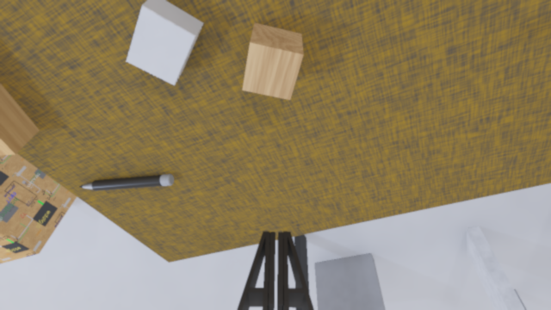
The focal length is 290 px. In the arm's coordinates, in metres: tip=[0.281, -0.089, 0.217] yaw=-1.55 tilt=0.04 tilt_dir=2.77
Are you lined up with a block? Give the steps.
Block: at (163, 40)
Going straight down, the gripper lands at: (281, 89)
Error right in the image ≈ -0.080 m
Error up in the image ≈ 0.030 m
Image right, in the arm's axes = (cos(yaw), sin(yaw)) = (cos(-1.55), sin(-1.55)) = (0.021, -1.000)
Image up, in the arm's axes = (-sin(yaw), cos(yaw)) = (1.000, 0.021)
Move = error right × image right + error up × image up = -0.080 × (0.021, -1.000) + 0.030 × (1.000, 0.021) = (0.028, 0.081) m
Target = tip + move = (0.281, -0.089) + (0.028, 0.081) = (0.309, -0.008) m
Distance to move = √(0.028² + 0.081²) = 0.086 m
Lined up (within 0.02 m)? 0.086 ≥ 0.02, so no
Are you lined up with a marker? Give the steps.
Marker: at (130, 182)
Going straight down, the gripper lands at: (281, 89)
Error right in the image ≈ -0.163 m
Error up in the image ≈ -0.135 m
Image right, in the arm's axes = (cos(yaw), sin(yaw)) = (cos(-1.55), sin(-1.55)) = (0.021, -1.000)
Image up, in the arm's axes = (-sin(yaw), cos(yaw)) = (1.000, 0.021)
Move = error right × image right + error up × image up = -0.163 × (0.021, -1.000) + (-0.135) × (1.000, 0.021) = (-0.138, 0.160) m
Target = tip + move = (0.281, -0.089) + (-0.138, 0.160) = (0.143, 0.071) m
Distance to move = √((-0.138)² + 0.160²) = 0.211 m
Lined up (within 0.02 m)? 0.211 ≥ 0.02, so no
